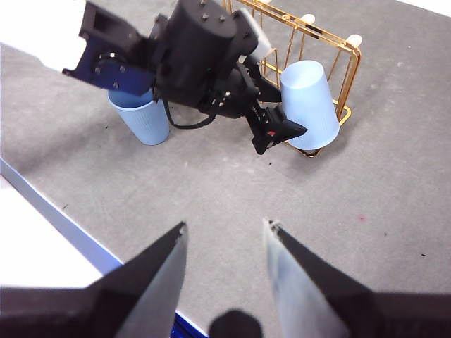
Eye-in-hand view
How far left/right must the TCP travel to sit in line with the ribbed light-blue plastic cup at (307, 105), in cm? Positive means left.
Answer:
-10.0
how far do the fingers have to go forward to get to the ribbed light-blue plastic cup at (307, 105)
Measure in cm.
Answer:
29.7
